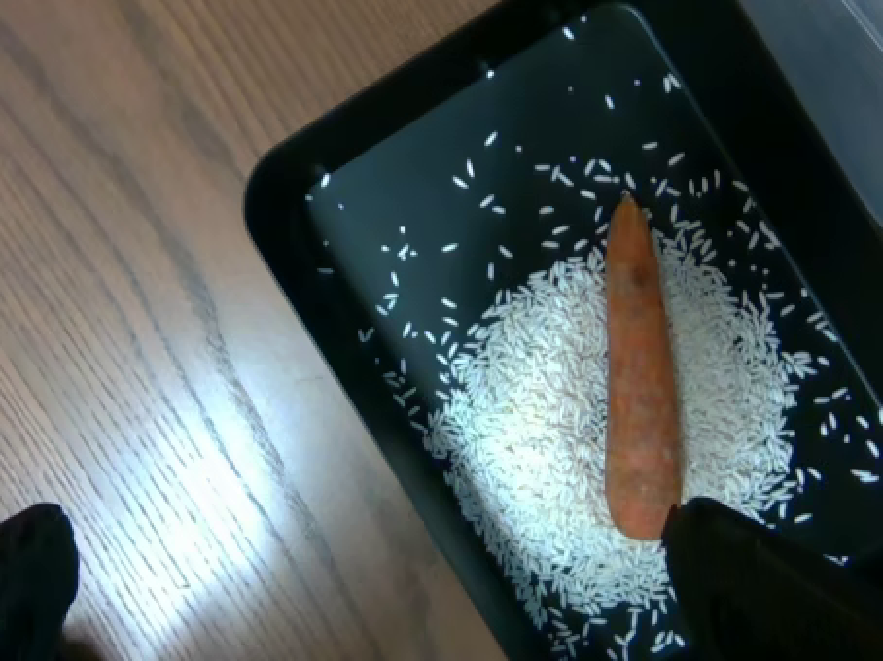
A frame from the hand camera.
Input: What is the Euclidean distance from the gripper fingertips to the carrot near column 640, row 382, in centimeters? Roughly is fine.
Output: Straight-line range from the fingertips to the carrot near column 640, row 382: 17 cm.
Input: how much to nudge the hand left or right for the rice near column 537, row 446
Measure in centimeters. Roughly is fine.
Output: To line the gripper up with the rice near column 537, row 446, it needs to move 7 cm to the right.
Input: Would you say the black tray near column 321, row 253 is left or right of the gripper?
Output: In the photo, the black tray near column 321, row 253 is found to the left of the gripper.
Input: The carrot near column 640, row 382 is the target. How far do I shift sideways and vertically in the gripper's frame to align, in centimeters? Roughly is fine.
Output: To line the gripper up with the carrot near column 640, row 382 in its own frame, it should move 10 cm to the right and 5 cm down.
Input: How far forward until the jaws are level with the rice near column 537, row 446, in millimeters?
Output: The remaining forward travel before the fingers are even with the rice near column 537, row 446 is 138 mm.
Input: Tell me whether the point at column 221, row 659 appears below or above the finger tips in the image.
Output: In the image, the point at column 221, row 659 is below the finger tips.
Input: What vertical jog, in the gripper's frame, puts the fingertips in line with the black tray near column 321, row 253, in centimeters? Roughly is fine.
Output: In gripper coordinates, the vertical correction needed to align with the black tray near column 321, row 253 is 2 cm down.
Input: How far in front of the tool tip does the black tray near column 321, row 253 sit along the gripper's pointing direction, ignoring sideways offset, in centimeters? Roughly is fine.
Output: Projected onto the approach axis, the distance from the fingertips to the black tray near column 321, row 253 comes to 18 cm.
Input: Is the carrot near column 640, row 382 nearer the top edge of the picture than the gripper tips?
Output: Yes.
